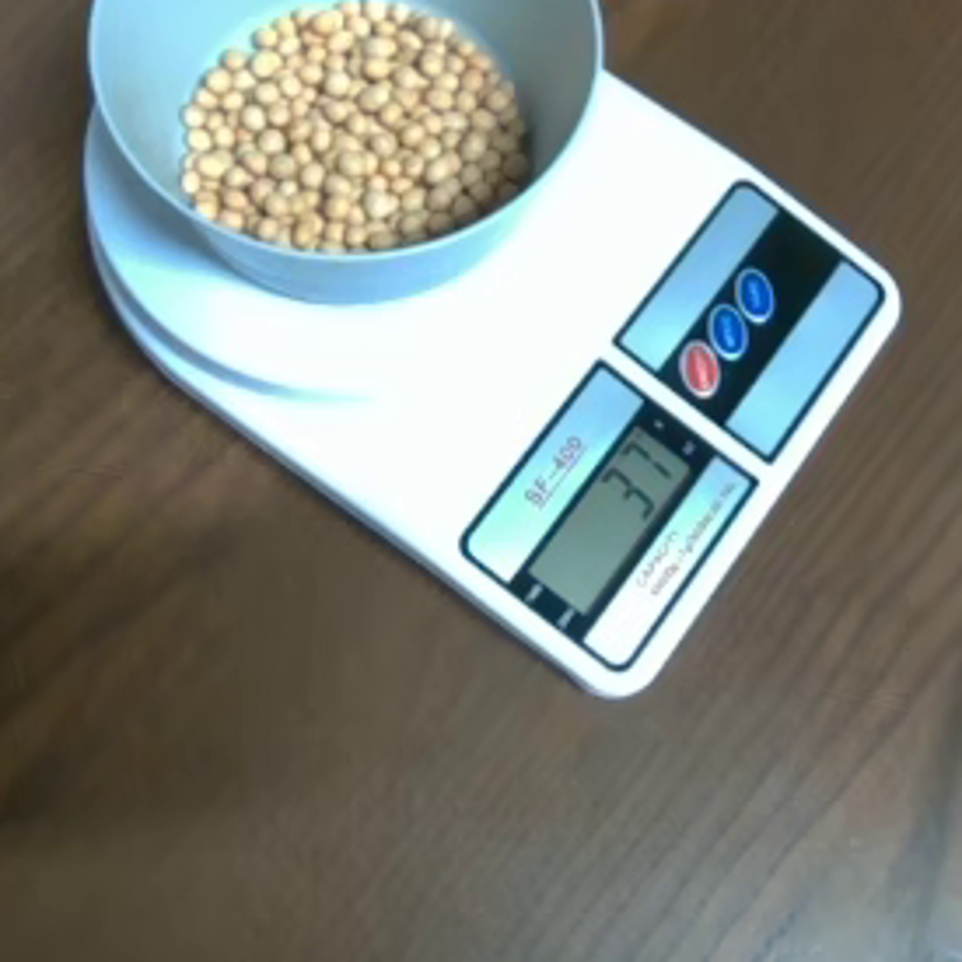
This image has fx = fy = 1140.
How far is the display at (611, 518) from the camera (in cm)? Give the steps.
Actual size ≈ 5.1 cm
Edges: (558, 592), (665, 445)
Size in pixels = √((665 − 558)² + (592 − 445)²) = 182 px
Depth = focal length × actual size ÷ size in pixels = 1140 × 5.1 ÷ 182 = 31.9 cm
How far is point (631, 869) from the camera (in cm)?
29.7
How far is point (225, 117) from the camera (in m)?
0.30
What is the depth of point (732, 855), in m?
0.30
